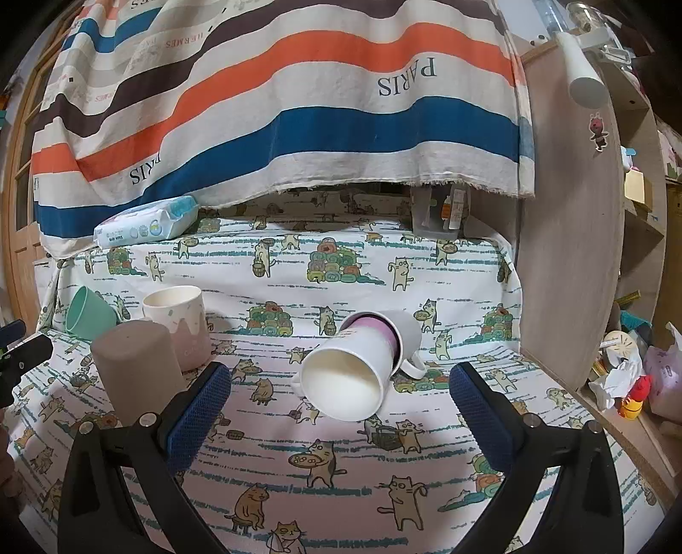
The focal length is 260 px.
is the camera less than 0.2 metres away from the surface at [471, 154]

No

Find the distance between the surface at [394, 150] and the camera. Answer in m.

That's 0.34 metres.

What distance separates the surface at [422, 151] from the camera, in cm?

That's 29 centimetres.

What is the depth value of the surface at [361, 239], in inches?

It's 14 inches away.

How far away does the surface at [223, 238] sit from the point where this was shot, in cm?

The depth is 35 centimetres.

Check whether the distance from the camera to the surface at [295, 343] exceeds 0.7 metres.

No

